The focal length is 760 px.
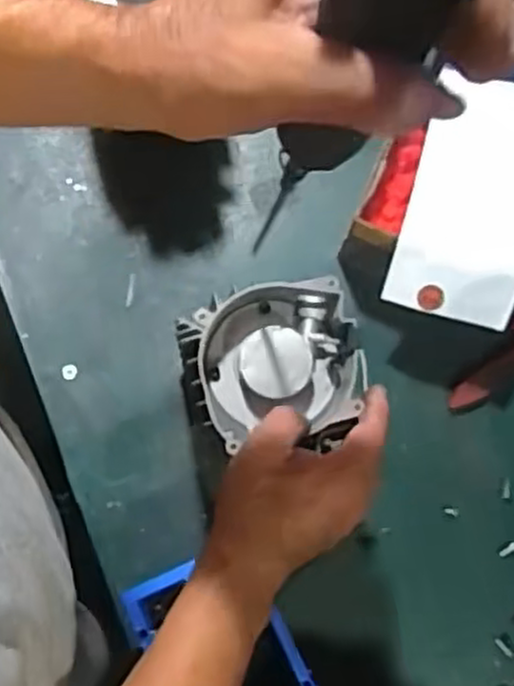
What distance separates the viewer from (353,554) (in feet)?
2.377

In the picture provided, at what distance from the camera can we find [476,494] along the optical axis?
73.4cm

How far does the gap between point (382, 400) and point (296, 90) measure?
0.313 meters

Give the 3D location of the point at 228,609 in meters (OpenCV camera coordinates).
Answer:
(-0.017, 0.150, 0.430)

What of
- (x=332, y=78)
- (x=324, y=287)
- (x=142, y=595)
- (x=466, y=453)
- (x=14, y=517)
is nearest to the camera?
(x=332, y=78)

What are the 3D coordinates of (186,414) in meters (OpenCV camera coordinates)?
(-0.068, 0.068, 0.719)

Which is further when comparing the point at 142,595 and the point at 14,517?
the point at 142,595

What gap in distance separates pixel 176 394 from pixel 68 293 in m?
0.148

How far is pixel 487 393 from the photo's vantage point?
73.9cm

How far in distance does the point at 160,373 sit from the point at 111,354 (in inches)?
2.01

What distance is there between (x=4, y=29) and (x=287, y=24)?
11.0cm

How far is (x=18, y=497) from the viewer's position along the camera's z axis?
1.196ft

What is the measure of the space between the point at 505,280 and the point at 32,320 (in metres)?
0.435

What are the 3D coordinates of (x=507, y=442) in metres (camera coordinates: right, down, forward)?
(0.230, 0.092, 0.732)

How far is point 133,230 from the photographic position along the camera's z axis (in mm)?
752

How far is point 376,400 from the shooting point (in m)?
0.531

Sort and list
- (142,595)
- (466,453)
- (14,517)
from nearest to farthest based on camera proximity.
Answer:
(14,517)
(142,595)
(466,453)

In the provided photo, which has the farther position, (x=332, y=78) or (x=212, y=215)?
(x=212, y=215)

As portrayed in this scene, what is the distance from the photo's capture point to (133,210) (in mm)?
753

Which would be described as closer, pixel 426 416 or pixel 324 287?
pixel 324 287

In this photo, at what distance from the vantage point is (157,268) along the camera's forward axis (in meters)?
0.747

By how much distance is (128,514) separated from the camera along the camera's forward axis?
69.8 cm

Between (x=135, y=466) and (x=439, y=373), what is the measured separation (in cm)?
29.9
